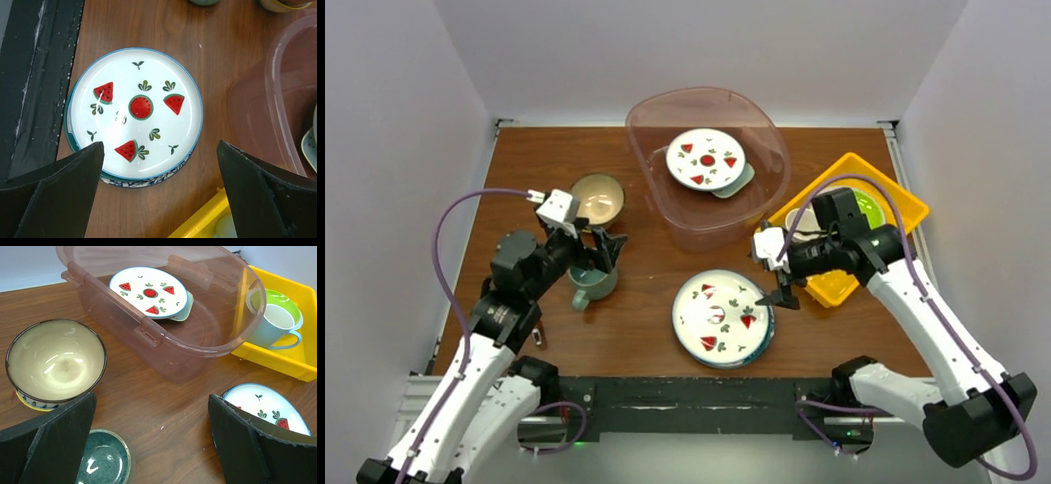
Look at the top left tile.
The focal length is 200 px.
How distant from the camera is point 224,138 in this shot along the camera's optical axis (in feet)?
1.225

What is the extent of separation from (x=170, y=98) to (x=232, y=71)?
0.521 ft

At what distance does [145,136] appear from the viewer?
31.7 centimetres

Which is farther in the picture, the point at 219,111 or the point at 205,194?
the point at 219,111

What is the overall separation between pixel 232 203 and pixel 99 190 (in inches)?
10.34

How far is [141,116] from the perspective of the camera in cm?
32.0

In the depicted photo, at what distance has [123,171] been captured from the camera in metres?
0.303

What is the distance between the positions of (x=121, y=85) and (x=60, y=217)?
254 millimetres

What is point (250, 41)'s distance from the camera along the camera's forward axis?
1.350ft

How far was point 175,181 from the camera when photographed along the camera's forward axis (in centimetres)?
34.8

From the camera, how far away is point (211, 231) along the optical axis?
0.329m

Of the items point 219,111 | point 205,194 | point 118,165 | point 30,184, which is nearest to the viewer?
point 30,184

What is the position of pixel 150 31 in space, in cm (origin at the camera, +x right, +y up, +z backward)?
(-1.6, 16.5, -37.7)

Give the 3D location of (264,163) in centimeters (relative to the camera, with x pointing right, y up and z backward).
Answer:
(5.3, -2.2, -9.7)

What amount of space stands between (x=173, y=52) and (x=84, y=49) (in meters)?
0.163

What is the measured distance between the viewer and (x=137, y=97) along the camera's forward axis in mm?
322

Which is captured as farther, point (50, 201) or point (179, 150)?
point (179, 150)

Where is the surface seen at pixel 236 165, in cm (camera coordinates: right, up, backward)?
(4.4, -2.6, -11.1)

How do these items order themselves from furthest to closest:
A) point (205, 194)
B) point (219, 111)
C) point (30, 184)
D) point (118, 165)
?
point (219, 111) > point (205, 194) > point (118, 165) > point (30, 184)

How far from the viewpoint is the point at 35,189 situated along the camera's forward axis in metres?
0.070

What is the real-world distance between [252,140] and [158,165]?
0.199 meters

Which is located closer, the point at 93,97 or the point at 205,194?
the point at 93,97

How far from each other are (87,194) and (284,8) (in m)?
0.475
